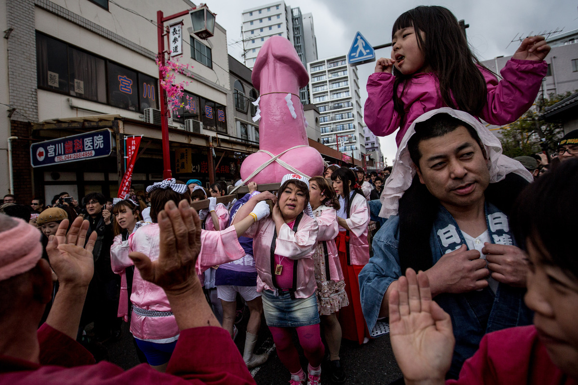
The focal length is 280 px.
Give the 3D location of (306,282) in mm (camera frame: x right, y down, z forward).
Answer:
(152, 801, 2490)

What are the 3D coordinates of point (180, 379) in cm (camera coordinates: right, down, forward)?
(-30, 51, 77)

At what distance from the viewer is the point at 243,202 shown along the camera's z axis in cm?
368

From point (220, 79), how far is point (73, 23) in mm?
7394

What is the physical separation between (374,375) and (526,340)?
2.39 m

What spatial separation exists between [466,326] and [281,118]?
2936mm

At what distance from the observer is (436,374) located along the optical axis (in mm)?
812

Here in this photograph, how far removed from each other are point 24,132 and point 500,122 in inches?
375

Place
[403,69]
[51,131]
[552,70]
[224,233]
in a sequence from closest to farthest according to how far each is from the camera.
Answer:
[403,69] → [224,233] → [51,131] → [552,70]

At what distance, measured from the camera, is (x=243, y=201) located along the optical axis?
369cm

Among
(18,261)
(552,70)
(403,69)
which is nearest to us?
(18,261)

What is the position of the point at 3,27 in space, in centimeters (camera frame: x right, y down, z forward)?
(-684, -395, 671)

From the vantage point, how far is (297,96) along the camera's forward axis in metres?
3.78

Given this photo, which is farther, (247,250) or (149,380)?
(247,250)

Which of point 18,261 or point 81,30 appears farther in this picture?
point 81,30

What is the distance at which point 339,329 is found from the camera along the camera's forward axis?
9.60ft

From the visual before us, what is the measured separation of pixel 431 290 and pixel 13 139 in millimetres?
9249

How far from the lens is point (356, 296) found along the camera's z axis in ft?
11.4

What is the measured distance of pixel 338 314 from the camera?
3.53 m

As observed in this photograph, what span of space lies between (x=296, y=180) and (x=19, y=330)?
215cm

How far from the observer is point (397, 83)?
1619 millimetres

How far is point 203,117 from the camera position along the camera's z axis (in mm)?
13664

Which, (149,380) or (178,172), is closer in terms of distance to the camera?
(149,380)
